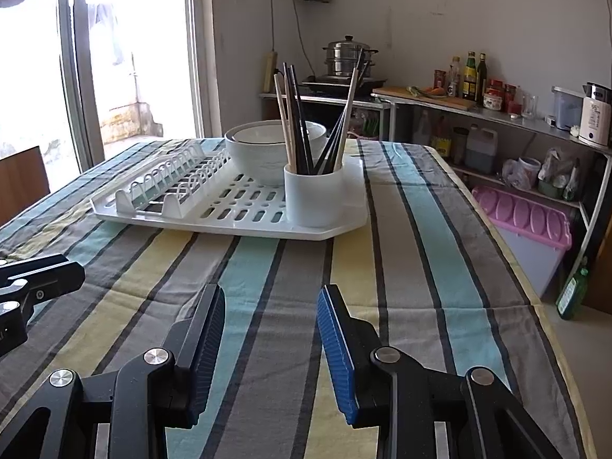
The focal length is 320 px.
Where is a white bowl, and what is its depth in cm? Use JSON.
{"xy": [249, 148], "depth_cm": 43.4}
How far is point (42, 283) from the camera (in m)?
0.145
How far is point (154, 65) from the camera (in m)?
2.860
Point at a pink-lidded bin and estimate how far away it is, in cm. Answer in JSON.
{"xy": [534, 231], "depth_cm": 97.4}
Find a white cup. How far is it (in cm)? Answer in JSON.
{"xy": [313, 198], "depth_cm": 34.7}
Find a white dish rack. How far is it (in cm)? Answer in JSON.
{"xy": [158, 186], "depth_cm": 48.2}
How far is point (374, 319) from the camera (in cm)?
24.7
